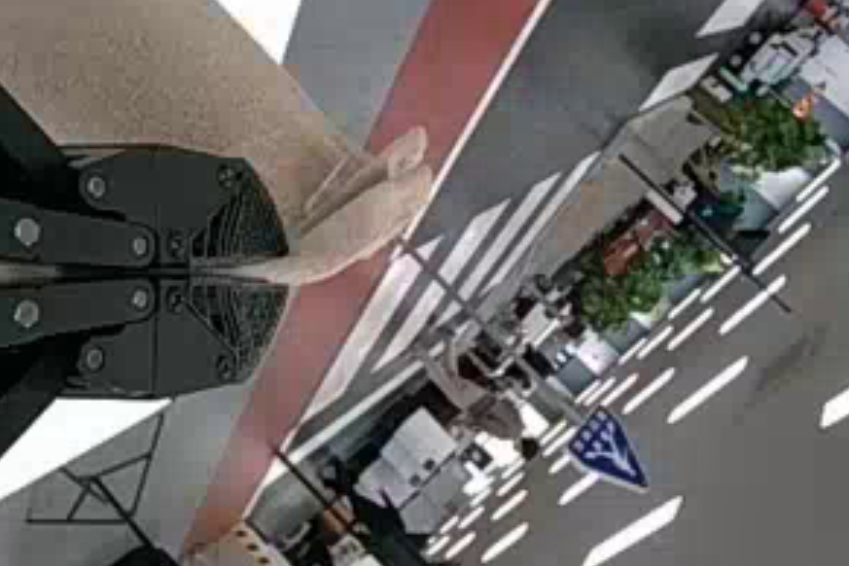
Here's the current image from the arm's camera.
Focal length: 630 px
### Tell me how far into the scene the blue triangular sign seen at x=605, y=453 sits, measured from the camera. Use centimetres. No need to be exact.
Around 342 cm

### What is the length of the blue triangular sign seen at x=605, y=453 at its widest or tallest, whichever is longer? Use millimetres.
Around 433 mm

